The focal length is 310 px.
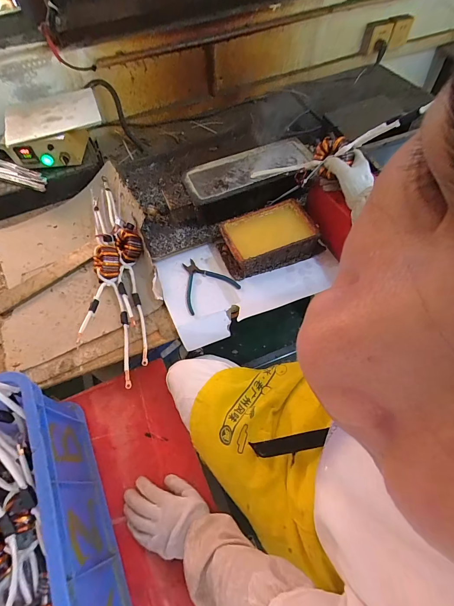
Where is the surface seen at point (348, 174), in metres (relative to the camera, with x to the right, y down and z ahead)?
(0.238, -0.249, 0.594)

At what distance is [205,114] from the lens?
1.080 meters

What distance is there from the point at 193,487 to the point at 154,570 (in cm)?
13.5

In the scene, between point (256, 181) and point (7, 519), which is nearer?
point (7, 519)

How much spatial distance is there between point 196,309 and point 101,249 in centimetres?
26.4

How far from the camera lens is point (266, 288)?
2.286 ft

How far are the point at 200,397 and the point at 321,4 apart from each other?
1.357 meters

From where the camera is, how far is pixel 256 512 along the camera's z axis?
1.563 ft

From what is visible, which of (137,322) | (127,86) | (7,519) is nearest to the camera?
(7,519)

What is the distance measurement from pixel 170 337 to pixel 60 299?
0.298 m

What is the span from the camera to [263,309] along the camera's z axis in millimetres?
646

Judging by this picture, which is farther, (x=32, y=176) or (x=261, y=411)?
(x=32, y=176)

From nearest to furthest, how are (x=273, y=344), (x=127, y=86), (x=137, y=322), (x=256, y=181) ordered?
1. (x=137, y=322)
2. (x=256, y=181)
3. (x=127, y=86)
4. (x=273, y=344)

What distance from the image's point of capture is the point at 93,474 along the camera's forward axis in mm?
567

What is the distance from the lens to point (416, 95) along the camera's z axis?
1.188 metres

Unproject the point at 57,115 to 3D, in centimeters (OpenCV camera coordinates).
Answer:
(-48.3, -53.6, 87.0)

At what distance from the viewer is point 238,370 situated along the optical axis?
0.623m

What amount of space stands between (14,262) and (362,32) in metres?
1.465

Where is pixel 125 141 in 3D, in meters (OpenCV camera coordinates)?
(-0.343, -0.549, 1.035)

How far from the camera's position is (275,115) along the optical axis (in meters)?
1.069

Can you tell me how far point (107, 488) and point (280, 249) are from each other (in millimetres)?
583

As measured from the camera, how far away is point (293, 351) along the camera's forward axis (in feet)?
4.230

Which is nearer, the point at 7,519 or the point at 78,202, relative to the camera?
the point at 7,519
